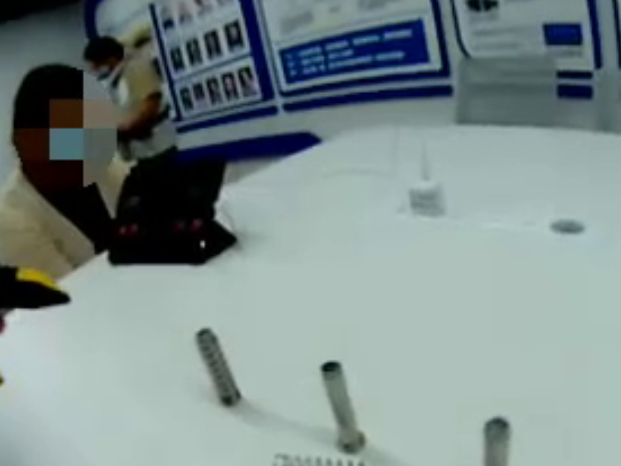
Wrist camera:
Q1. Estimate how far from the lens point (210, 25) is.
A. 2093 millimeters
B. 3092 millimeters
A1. B.

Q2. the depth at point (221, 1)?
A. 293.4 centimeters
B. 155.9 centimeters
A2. A.

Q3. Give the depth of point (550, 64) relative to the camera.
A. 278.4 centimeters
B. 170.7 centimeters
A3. B.

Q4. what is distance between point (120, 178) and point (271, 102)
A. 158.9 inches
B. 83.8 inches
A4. B.

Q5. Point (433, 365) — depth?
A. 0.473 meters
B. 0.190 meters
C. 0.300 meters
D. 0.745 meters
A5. C.

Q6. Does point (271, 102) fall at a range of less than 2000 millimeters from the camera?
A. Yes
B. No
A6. B.

